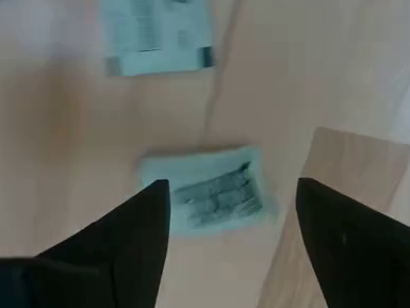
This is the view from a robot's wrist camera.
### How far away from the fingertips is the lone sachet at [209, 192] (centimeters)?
Roughly 2.4 centimeters.

